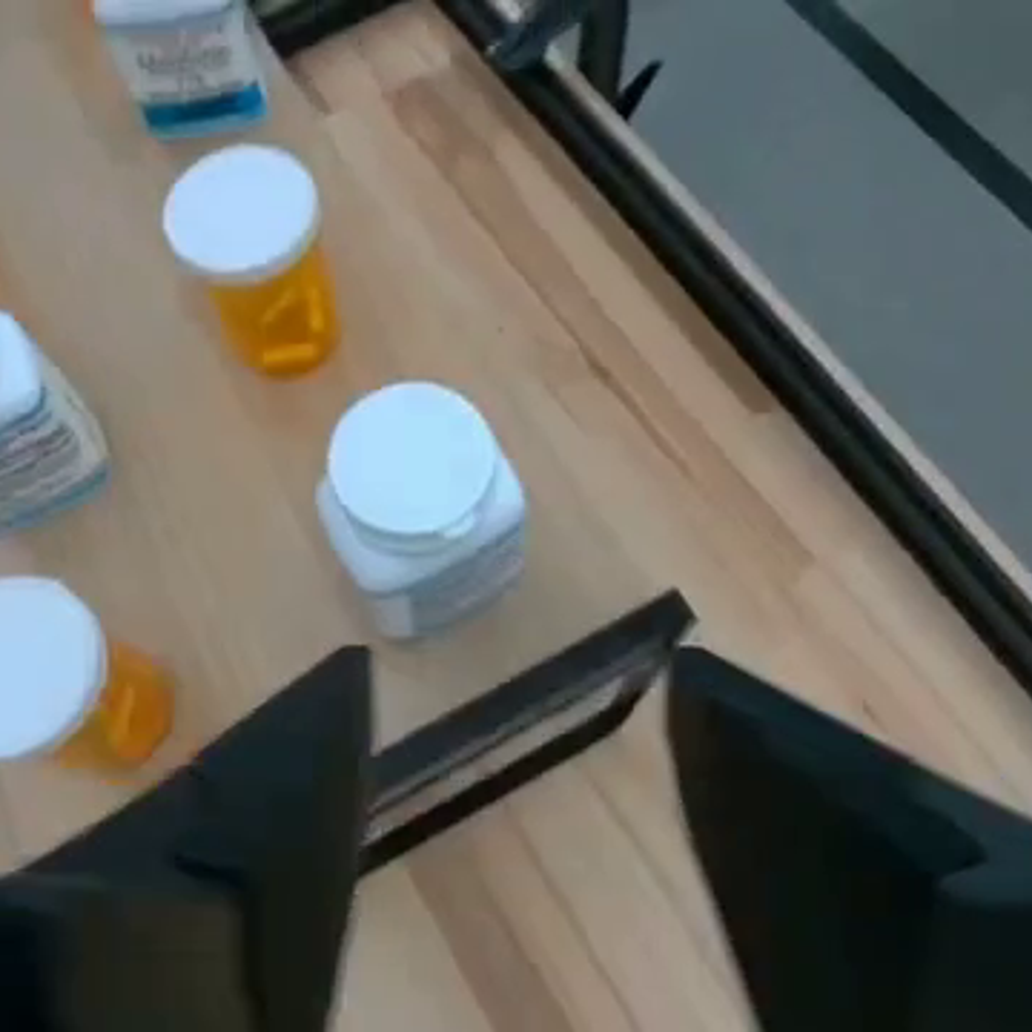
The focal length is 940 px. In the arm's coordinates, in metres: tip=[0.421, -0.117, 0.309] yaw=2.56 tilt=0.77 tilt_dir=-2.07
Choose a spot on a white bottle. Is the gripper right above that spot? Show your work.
White bottle: pixel (422, 500)
Where the gripper would land: (522, 862)
Offset right in the picture ~ -0.022 m
Offset up in the picture ~ 0.064 m
Picture right, in the arm's axes = (cos(yaw), sin(yaw)) = (cos(2.56), sin(2.56)) = (-0.836, 0.549)
Picture up, in the arm's axes = (-sin(yaw), cos(yaw)) = (-0.549, -0.836)
Move = offset right * picture right + offset up * picture up = -0.022 * (-0.836, 0.549) + 0.064 * (-0.549, -0.836) = (-0.017, -0.066) m
Goal = tip + move = (0.421, -0.117) + (-0.017, -0.066) = (0.404, -0.183) m
Length of the move = sqrt((-0.017)**2 + (-0.066)**2) = 0.068 m
Lined up (within 0.02 m)? 0.068 >= 0.02, so no
